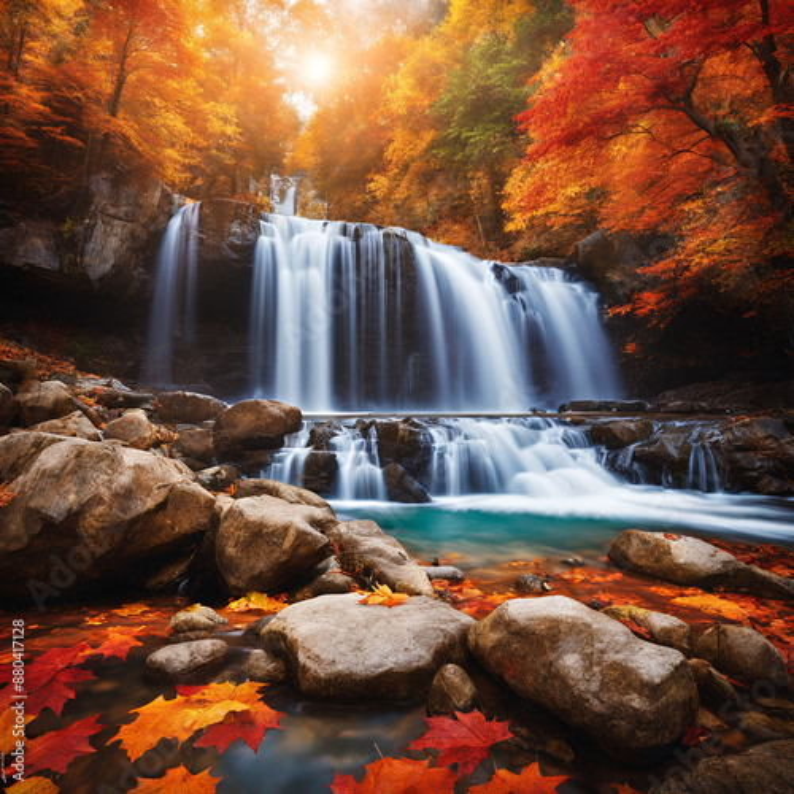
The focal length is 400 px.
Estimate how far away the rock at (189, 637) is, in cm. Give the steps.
Edge pixels: (169, 638), (210, 634)
Real size ≈ 26.1 cm
Apparent size = sqrt((210 - 169)^2 + (638 - 634)^2) = 41 px
Depth = focal length * real size / apparent size = 400 * 26.1 / 41 = 254.6 cm
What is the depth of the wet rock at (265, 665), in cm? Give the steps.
Edge pixels: (242, 667), (286, 666)
Real size ≈ 23.4 cm
Apparent size = sqrt((286 - 242)^2 + (667 - 666)^2) = 44 px
Depth = focal length * real size / apparent size = 400 * 23.4 / 44 = 212.7 cm
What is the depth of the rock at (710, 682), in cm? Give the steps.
Edge pixels: (699, 658), (717, 706)
Real size ≈ 24.9 cm
Apparent size = sqrt((717 - 699)^2 + (706 - 658)^2) = 51 px
Depth = focal length * real size / apparent size = 400 * 24.9 / 51 = 195.3 cm
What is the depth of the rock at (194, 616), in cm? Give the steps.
Edge pixels: (169, 625), (225, 619)
Real size ≈ 37.6 cm
Apparent size = sqrt((225 - 169)^2 + (625 - 619)^2) = 56 px
Depth = focal length * real size / apparent size = 400 * 37.6 / 56 = 268.6 cm
